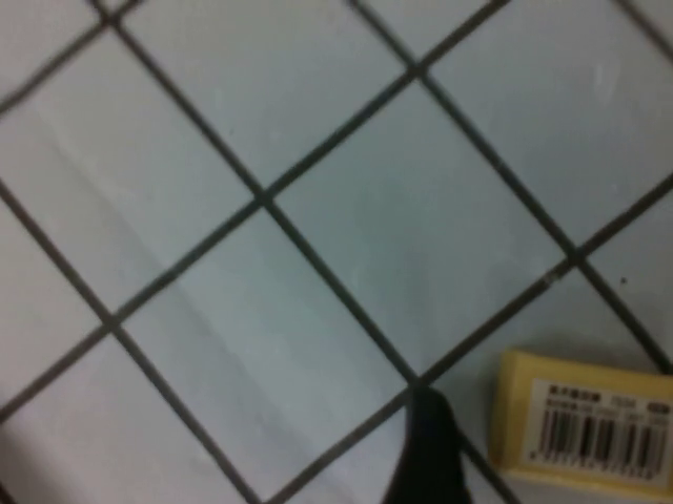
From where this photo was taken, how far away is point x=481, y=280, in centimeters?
13.9
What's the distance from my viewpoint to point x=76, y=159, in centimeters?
14.2
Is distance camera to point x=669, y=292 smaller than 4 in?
Nope.
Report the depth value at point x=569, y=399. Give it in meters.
0.125
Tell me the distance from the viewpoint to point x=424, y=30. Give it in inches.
5.5
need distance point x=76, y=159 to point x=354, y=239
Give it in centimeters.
6.4
